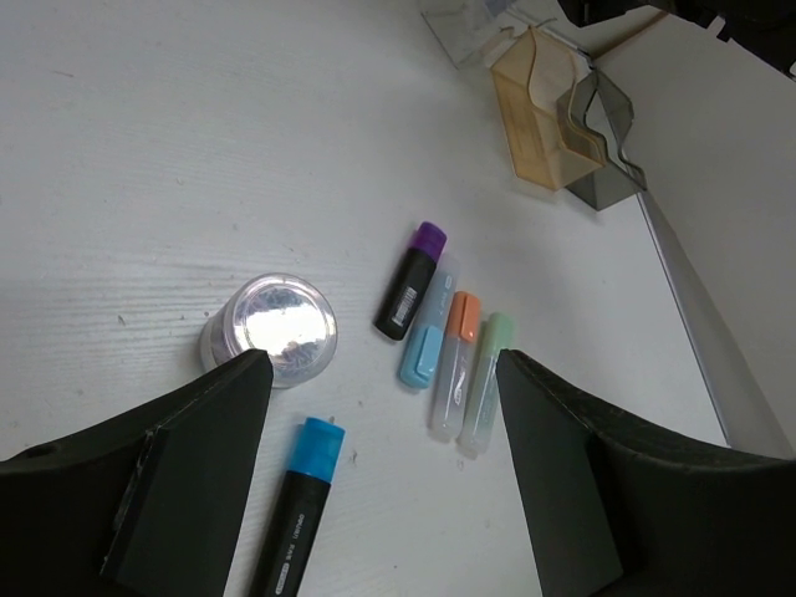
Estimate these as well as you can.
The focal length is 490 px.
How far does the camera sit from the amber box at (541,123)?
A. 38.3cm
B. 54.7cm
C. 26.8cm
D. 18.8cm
B

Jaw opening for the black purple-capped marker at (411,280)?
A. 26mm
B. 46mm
A

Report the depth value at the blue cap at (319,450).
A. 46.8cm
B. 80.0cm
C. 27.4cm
C

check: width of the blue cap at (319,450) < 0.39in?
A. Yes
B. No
B

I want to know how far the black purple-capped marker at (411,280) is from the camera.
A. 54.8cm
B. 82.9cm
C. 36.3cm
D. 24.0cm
C

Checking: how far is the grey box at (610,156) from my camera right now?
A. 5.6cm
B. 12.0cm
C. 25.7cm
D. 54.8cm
D

